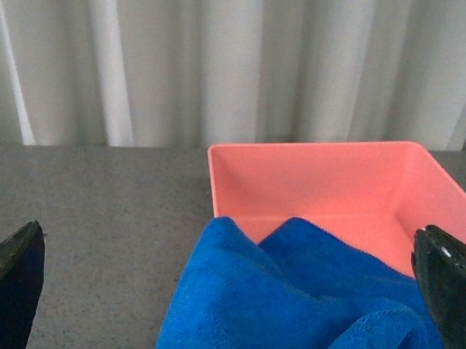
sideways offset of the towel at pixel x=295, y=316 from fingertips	7 cm right
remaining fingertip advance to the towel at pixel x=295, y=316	13 cm
